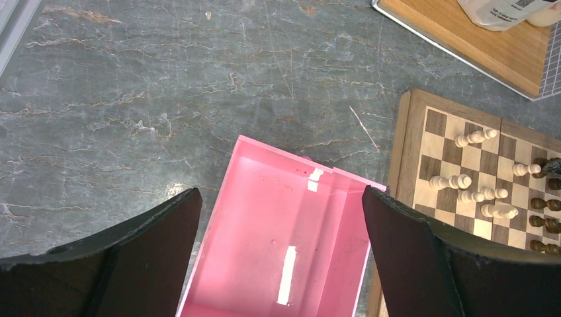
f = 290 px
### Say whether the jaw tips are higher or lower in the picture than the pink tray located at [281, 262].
Higher.

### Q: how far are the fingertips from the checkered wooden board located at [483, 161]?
Approx. 348 millimetres.

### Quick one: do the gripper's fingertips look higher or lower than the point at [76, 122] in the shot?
Lower.

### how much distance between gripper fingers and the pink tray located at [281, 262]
Approx. 188 millimetres.

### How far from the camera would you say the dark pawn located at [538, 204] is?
Approx. 387 millimetres.

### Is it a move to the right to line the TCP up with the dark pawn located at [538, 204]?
Yes.

